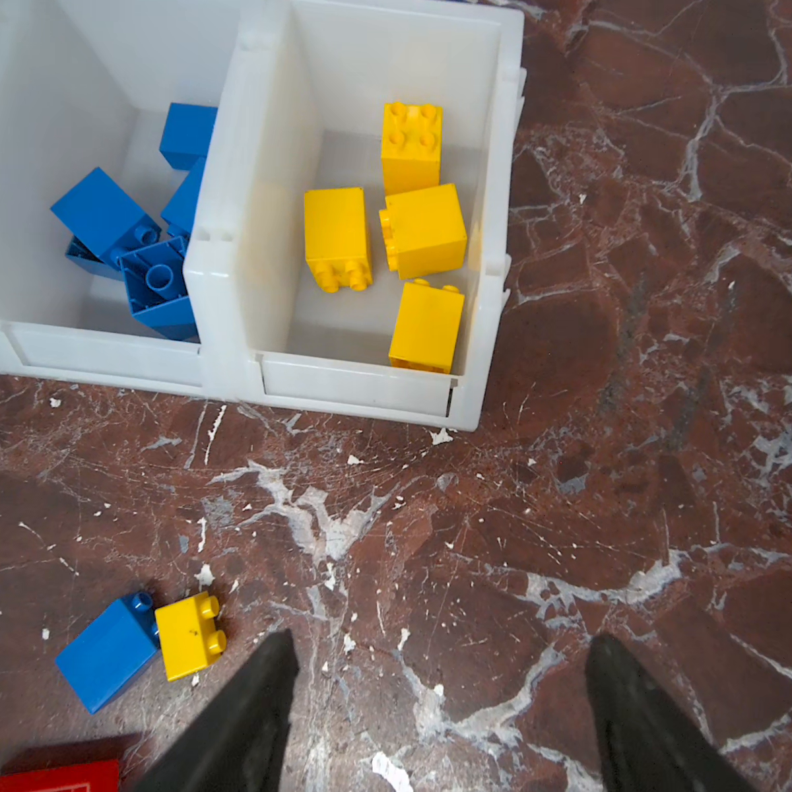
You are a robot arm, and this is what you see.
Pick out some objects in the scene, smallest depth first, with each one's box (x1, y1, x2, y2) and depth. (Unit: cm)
blue toy block: [56, 591, 159, 715], 21.3 cm
yellow toy block: [155, 592, 226, 681], 21.5 cm
yellow toy block: [389, 279, 465, 374], 22.6 cm
blue toy block: [51, 168, 160, 266], 22.7 cm
blue toy block: [121, 236, 198, 341], 23.1 cm
yellow toy block: [304, 187, 373, 293], 23.3 cm
blue toy block: [161, 158, 206, 236], 23.7 cm
yellow toy block: [380, 184, 467, 280], 23.7 cm
yellow toy block: [381, 102, 443, 195], 23.9 cm
blue toy block: [65, 236, 123, 280], 24.7 cm
blue toy block: [160, 104, 217, 170], 26.4 cm

